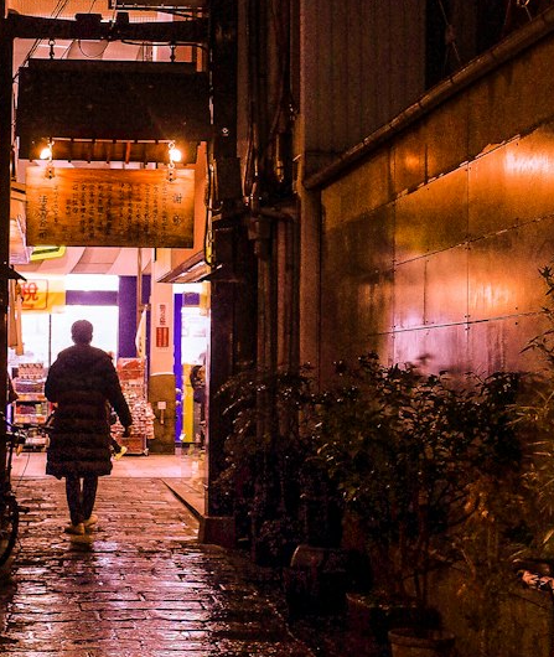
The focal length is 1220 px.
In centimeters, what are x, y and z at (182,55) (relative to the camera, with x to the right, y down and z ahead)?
(-232, -664, 3002)

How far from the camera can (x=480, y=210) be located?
34.0ft

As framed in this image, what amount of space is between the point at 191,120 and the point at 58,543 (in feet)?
24.2

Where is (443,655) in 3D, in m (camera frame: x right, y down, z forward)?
(1.33, 2.63, 9.85)

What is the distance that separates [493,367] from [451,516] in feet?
4.11

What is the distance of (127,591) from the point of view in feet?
48.0

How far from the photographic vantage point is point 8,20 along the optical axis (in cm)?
2009

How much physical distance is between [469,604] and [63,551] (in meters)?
9.01

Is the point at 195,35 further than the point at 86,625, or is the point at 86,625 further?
the point at 195,35

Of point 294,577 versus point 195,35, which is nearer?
point 294,577

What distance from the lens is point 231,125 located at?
64.2 feet

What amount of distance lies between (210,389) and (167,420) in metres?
19.8

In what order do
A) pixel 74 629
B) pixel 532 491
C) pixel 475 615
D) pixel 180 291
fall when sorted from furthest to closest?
1. pixel 180 291
2. pixel 74 629
3. pixel 475 615
4. pixel 532 491

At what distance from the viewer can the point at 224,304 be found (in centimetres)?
1928

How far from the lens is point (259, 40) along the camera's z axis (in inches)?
747

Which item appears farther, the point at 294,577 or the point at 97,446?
the point at 97,446

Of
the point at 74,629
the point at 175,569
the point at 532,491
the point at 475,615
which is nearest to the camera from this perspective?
the point at 532,491

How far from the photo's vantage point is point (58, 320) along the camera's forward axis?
42.7 m

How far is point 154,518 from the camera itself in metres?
21.9

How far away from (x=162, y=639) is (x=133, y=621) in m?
0.91

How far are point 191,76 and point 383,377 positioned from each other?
11.2m

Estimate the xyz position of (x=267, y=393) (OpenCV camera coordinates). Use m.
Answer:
(-0.15, 0.91, 17.01)

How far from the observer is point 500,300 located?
32.3ft
